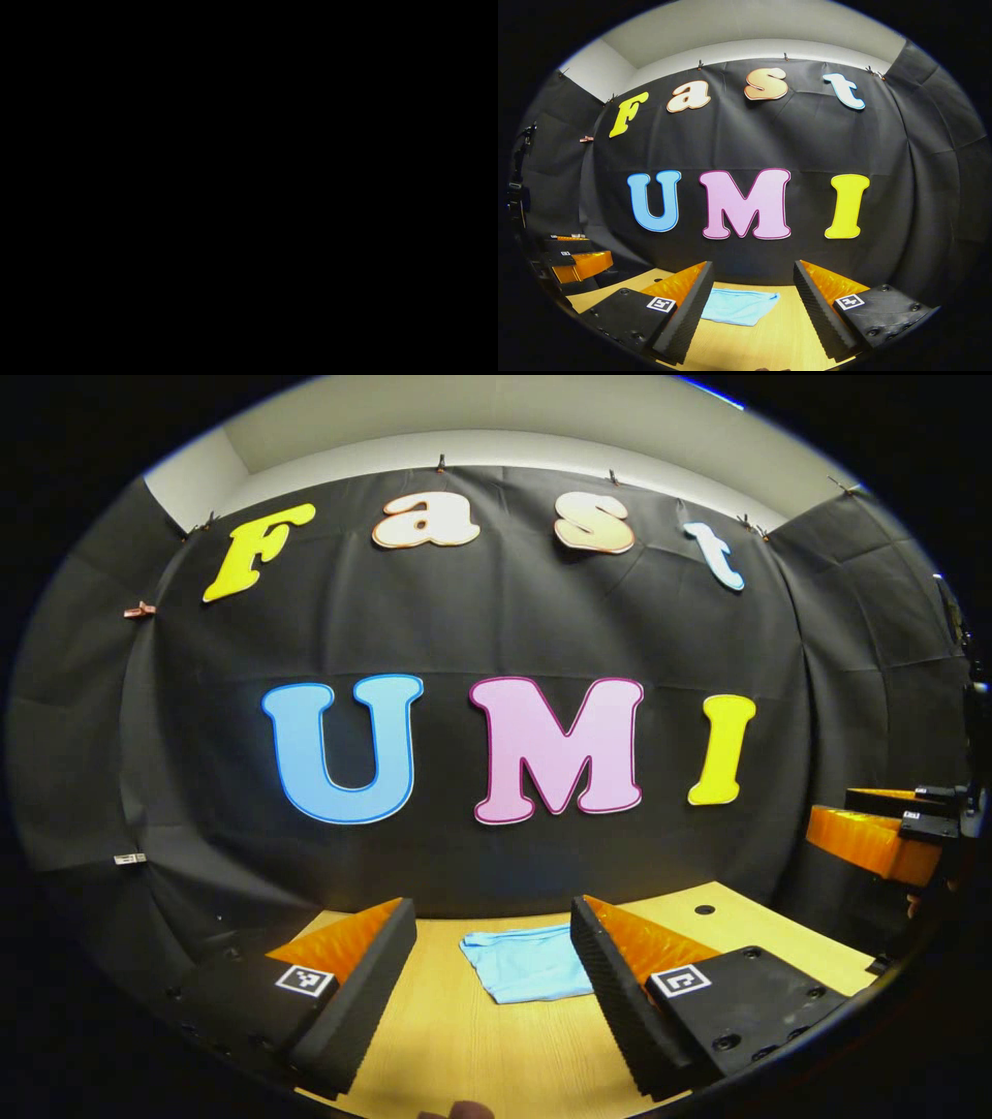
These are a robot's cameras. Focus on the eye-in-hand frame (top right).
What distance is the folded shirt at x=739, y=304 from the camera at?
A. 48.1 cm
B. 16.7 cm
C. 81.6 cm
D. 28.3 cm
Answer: A.
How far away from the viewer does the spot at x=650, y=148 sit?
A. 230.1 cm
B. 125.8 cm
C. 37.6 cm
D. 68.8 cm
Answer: D.
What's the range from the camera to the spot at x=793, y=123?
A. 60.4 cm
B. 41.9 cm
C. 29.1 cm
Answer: A.
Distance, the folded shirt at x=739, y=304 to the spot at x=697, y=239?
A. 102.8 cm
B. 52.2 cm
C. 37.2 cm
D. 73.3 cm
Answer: C.
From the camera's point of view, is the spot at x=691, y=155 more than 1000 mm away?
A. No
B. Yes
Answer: A.
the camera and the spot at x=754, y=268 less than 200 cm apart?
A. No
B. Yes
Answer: B.
